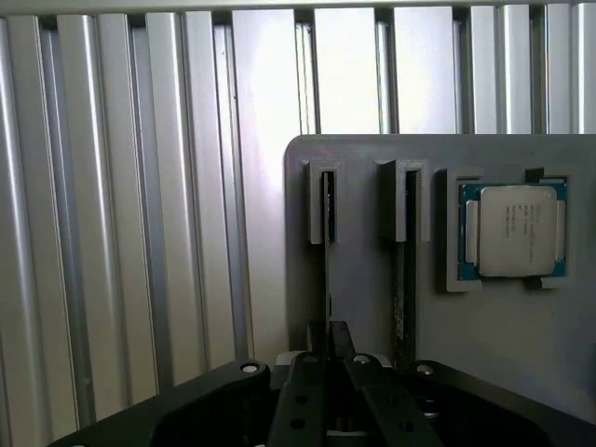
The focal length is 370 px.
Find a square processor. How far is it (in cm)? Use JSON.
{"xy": [512, 223], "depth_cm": 16.4}
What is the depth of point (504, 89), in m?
0.19
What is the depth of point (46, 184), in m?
0.17
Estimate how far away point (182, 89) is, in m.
0.18
